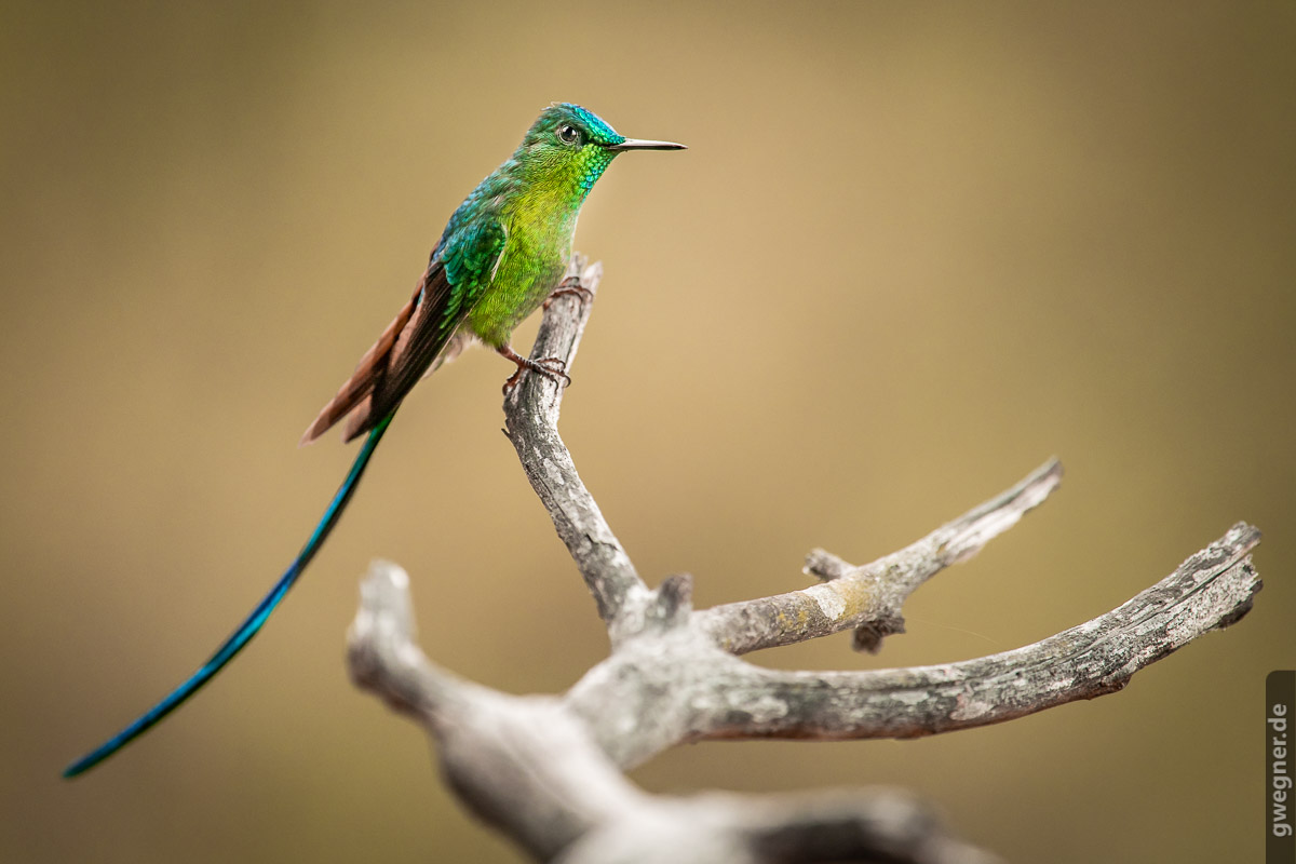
> Give me the direct distance from the spot at column 548, row 248 to the hummingbird seen at column 447, row 320. Answer in inches. Answer in JSON.
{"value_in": 1.1}
> Out of the spot at column 988, row 689 and the hummingbird seen at column 447, row 320, which one is the farther away? Answer in JSON.
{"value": "hummingbird seen at column 447, row 320"}
> How far does the camera sit from the spot at column 917, row 564, in inches? Answer in JSON.
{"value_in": 9.8}
> How far does the spot at column 613, row 572 lie from the point of view of this shot, in inches? Answer in JSON.
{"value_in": 8.2}
> Give me the range from the camera to the spot at column 548, row 248. Answer in inches. Answer in JSON.
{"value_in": 10.7}
> Estimate the distance that separates the spot at column 917, row 564 and the spot at column 613, row 572. Answer in inches. Answer in JSON.
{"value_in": 2.8}
